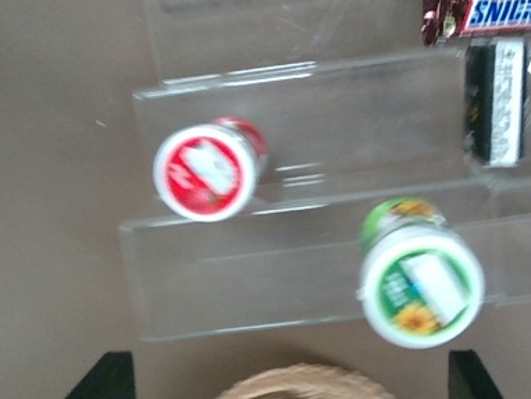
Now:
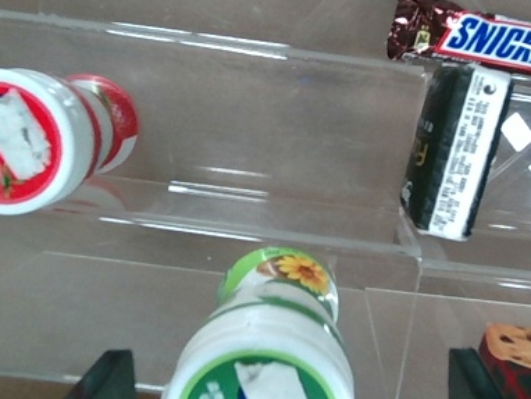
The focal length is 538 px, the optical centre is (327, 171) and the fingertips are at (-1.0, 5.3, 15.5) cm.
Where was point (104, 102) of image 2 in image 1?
[242, 133]
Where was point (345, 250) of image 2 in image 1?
[437, 191]
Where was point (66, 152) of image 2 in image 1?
[245, 169]
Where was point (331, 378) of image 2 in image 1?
[462, 256]
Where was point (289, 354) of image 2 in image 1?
[433, 247]
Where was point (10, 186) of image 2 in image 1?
[216, 201]
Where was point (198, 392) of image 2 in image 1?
[383, 283]
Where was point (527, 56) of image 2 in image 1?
out of view
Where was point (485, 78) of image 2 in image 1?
[505, 47]
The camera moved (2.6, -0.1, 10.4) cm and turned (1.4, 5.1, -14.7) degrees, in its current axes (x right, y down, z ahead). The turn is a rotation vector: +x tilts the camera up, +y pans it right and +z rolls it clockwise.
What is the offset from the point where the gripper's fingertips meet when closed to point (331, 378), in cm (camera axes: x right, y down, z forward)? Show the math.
In image 1: (462, 256)
Lens distortion: small
With the camera's turn undone = (462, 256) rotated by (-1.4, -5.1, 14.7) degrees = (386, 293)
Shift in y = 293 - 378 = -85 px
Pixels from centre = 293 - 171 = 122 px
Depth = (focal length * move down - pixels from centre * move ahead) / shift = (538 * (-0.1) - 122 * 10.4) / (-85) = (-53.8 - 1268.8) / (-85) = -1322.6 / (-85) = 15.6 cm
Right of the camera = (x - centre x) * depth / focal length = (331 - 327) * 15.6 / 538 = 0.1 cm
Down from the camera = (y - centre y) * depth / focal length = (378 - 171) * 15.6 / 538 = 6.0 cm
From the fingertips = (right, down, depth) - fingertips = (0.1, 6.0, 15.6) - (-1.0, 5.3, 15.5) = (1.1, 0.7, 0.1) cm
Is that point where the fingertips would close? yes
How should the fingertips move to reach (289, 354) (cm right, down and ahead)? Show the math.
In image 1: (433, 247)
Lens distortion: small
With the camera's turn undone = (433, 247) rotated by (-1.4, -5.1, 14.7) degrees = (361, 278)
Shift in y = 278 - 354 = -76 px
Pixels from centre = 278 - 171 = 107 px
Depth = (focal length * move down - pixels from centre * move ahead) / shift = (538 * (-0.1) - 107 * 10.4) / (-76) = (-53.8 - 1112.8) / (-76) = -1166.6 / (-76) = 15.3 cm
Right of the camera = (x - centre x) * depth / focal length = (289 - 327) * 15.3 / 538 = -1.1 cm
Down from the camera = (y - centre y) * depth / focal length = (354 - 171) * 15.3 / 538 = 5.2 cm
From the fingertips = (right, down, depth) - fingertips = (-1.1, 5.2, 15.3) - (-1.0, 5.3, 15.5) = (-0.1, -0.1, -0.2) cm
Is that point where the fingertips would close? yes
